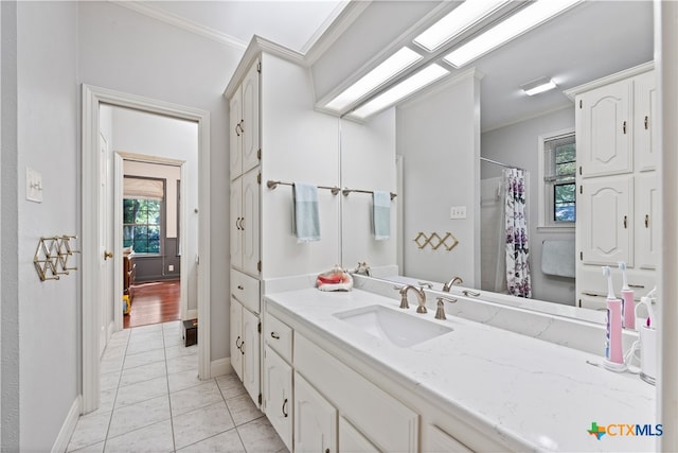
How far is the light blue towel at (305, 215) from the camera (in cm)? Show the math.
Edges: (305, 183), (308, 241)
True size ≈ 36.5 cm
Size in pixels = √((308 − 305)² + (241 − 183)²) = 58 px
Focal length ≈ 290 px
Distance = focal length × true size / size in pixels = 290 × 36.5 / 58 = 182.5 cm
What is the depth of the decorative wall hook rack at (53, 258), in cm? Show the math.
Edges: (56, 236), (56, 280)
True size ≈ 19.4 cm
Size in pixels = 280 − 236 = 44 px
Distance = focal length × true size / size in pixels = 290 × 19.4 / 44 = 127.9 cm
